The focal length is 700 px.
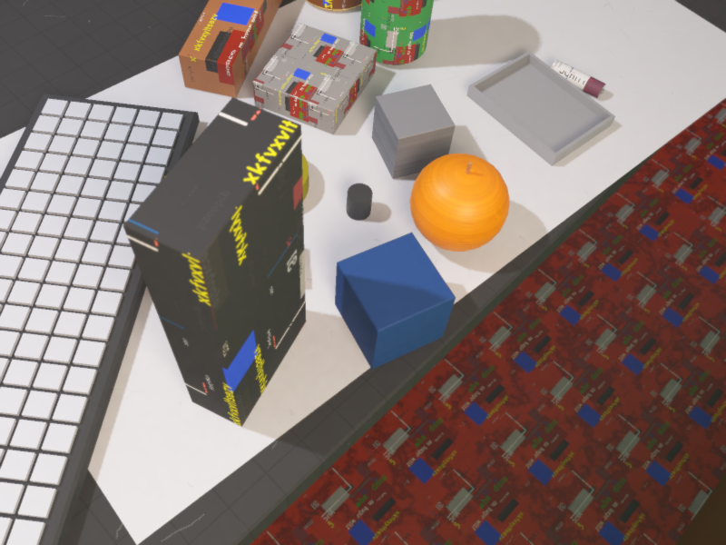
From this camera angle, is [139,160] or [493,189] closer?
[493,189]

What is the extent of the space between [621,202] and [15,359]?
1.465 metres

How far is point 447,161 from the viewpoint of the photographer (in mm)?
496

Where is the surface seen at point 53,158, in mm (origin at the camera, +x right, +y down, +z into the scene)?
(-238, -88, 536)

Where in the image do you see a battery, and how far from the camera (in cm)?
[579,79], 62.6 cm

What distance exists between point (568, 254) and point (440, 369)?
1.363 feet

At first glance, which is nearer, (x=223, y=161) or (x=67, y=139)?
(x=223, y=161)

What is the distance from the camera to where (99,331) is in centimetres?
46.1

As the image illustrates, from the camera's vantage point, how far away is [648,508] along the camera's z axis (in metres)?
1.256

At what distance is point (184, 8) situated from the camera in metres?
0.666

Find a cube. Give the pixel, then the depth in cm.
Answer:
(411, 130), 53.2 cm

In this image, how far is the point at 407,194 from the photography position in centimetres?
55.9

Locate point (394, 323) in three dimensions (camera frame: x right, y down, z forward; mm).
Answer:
(19, 32, 431)

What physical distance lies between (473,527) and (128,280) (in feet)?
3.044

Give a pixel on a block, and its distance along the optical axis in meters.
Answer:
(392,299), 0.440 meters

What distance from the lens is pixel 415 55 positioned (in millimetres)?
631

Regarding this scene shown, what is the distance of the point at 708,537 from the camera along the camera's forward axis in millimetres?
1087

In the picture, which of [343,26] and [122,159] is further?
[343,26]

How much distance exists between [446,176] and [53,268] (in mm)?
281

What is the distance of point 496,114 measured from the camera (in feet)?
1.985

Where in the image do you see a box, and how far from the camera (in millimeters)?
(228,256), 311 millimeters
